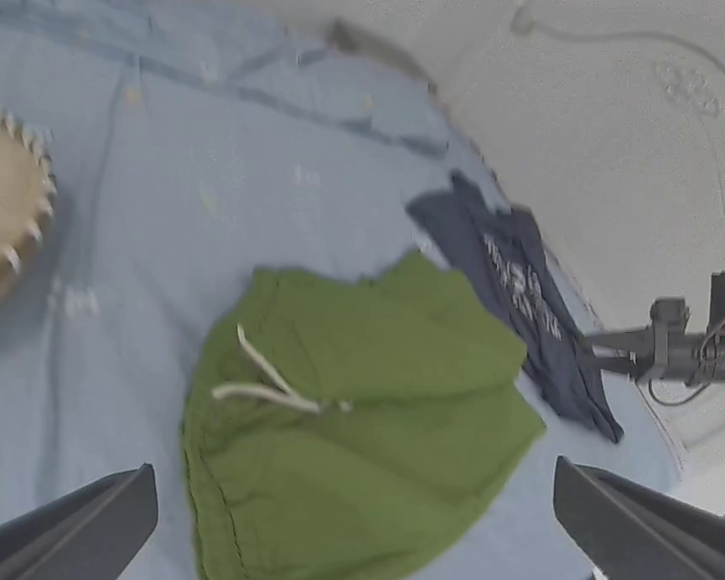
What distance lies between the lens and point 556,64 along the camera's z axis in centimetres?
114.9

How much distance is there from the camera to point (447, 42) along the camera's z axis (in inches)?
65.68

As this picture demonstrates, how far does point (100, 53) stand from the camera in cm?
58.1

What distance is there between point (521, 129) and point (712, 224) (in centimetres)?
64.0

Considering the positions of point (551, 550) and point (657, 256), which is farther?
point (657, 256)

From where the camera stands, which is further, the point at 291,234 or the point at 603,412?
the point at 603,412

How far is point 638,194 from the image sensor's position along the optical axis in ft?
3.100

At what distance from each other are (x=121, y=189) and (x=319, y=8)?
156.0cm

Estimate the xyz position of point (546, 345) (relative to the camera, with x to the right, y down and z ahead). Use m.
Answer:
(0.322, 0.101, 0.733)

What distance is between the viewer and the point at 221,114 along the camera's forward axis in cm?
66.3

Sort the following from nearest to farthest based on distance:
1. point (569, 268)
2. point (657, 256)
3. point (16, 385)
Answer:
1. point (16, 385)
2. point (657, 256)
3. point (569, 268)

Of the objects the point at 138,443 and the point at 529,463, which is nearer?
the point at 138,443

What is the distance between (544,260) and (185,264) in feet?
2.701

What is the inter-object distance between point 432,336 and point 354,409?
0.142 meters

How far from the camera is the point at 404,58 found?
1.734 m

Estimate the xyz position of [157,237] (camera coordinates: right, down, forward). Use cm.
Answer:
(-22.0, -5.4, 43.6)

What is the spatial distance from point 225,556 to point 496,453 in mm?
356

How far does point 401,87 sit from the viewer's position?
1069 millimetres

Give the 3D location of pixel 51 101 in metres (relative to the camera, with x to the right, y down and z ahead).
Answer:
(-0.407, -0.239, 0.459)

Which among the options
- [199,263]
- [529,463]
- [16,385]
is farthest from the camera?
[529,463]

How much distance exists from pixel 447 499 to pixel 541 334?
43.1 centimetres

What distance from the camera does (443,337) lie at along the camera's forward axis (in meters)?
0.541

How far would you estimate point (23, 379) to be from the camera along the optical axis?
0.901ft
